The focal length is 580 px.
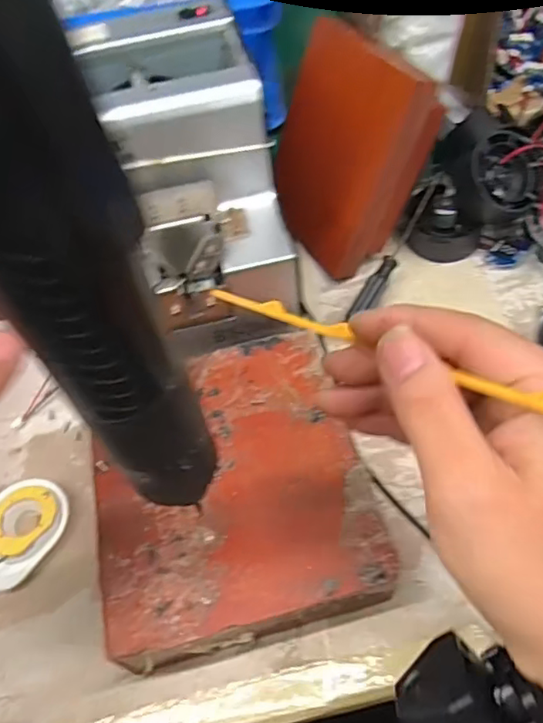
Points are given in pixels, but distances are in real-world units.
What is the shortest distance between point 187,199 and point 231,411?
4.46 inches

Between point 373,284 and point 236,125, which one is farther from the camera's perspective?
point 373,284

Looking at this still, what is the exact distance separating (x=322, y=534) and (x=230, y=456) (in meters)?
0.058

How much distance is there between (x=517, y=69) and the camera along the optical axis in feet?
1.504

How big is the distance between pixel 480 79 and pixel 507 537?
0.383 m

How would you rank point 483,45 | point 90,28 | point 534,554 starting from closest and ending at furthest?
point 534,554, point 90,28, point 483,45

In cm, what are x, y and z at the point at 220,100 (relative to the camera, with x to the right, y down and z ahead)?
(-2.6, -13.3, 29.6)

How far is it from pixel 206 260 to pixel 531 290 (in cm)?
22.2

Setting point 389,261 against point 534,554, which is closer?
point 534,554

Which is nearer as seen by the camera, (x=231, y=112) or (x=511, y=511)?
(x=511, y=511)

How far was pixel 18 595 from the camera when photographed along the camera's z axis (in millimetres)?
297

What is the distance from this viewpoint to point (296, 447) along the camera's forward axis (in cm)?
28.6

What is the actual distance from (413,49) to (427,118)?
5.1 centimetres

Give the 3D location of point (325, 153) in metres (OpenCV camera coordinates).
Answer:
(0.036, -0.137, 0.385)

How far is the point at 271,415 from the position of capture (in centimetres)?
29.8

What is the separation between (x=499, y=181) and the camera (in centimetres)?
38.2

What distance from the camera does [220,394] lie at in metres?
0.312

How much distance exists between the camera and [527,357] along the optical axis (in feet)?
0.528

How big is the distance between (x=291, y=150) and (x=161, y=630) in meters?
0.318

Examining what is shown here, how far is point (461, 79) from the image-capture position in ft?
1.413

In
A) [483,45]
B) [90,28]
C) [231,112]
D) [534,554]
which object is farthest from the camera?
[483,45]

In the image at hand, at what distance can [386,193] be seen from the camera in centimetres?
36.2

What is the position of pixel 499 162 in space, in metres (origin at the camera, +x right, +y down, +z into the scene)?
(0.150, -0.131, 0.382)
